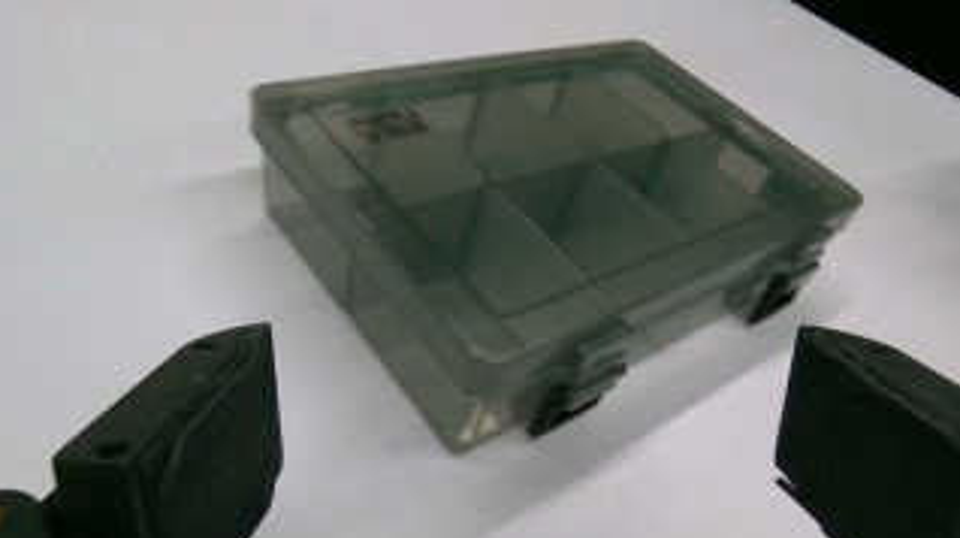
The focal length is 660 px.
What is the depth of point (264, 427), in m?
0.093
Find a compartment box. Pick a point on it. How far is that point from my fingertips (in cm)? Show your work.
Where the fingertips would meet: pixel (548, 400), depth ≈ 11.2 cm
Compartment box: pixel (535, 204), depth ≈ 22.3 cm
Ahead = object depth - fingertip depth = 22.3 - 11.2 = 11.1 cm
Right of the fingertips ≈ 0.6 cm
Down from the fingertips ≈ -6.0 cm
Distance = √(ahead² + right² + down²) = √(11.1² + 0.6² + (-6.0)²) = 12.6 cm
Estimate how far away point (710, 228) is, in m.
0.222
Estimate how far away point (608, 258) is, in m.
0.203
